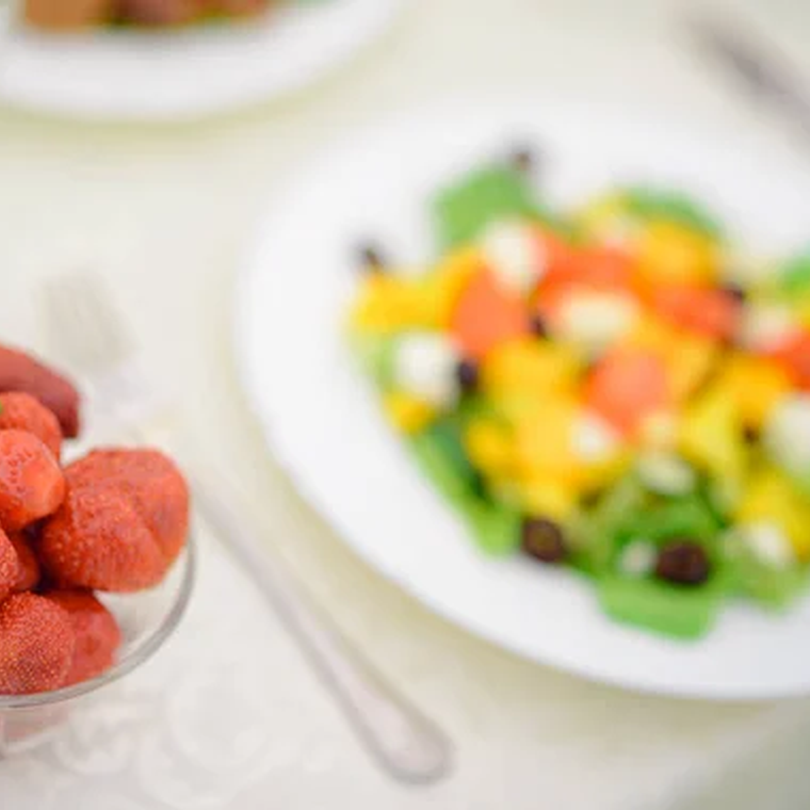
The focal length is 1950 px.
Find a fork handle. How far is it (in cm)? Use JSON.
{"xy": [333, 655], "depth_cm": 53.9}
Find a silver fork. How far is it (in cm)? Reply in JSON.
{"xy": [158, 423], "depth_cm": 58.0}
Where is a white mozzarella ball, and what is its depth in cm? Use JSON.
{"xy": [804, 429], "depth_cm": 61.4}
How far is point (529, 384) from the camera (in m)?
0.616
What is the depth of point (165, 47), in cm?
67.9
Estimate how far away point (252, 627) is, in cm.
54.8
